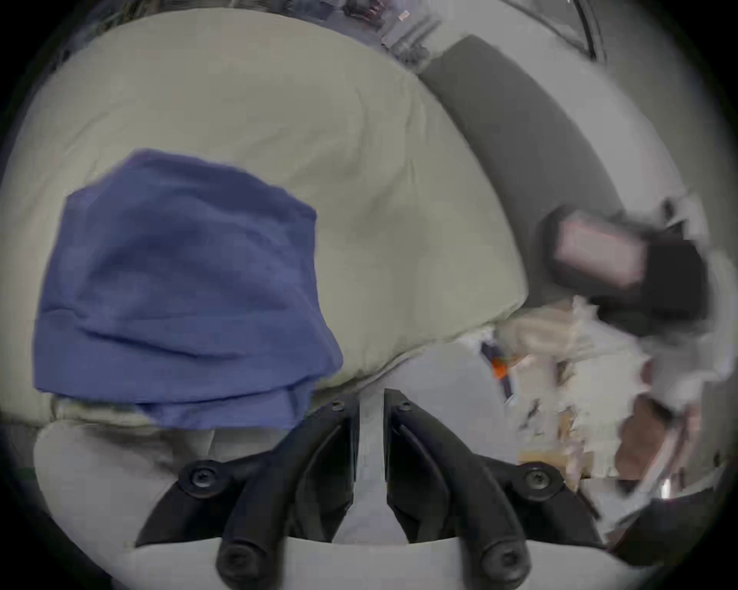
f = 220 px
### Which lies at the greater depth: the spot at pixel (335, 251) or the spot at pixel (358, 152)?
The spot at pixel (358, 152)

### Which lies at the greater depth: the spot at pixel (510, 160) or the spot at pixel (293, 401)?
The spot at pixel (510, 160)

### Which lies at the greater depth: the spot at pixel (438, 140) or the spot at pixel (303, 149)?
The spot at pixel (438, 140)

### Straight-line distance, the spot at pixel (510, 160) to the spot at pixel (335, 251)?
89.7 cm

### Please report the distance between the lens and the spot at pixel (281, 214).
18.6 cm

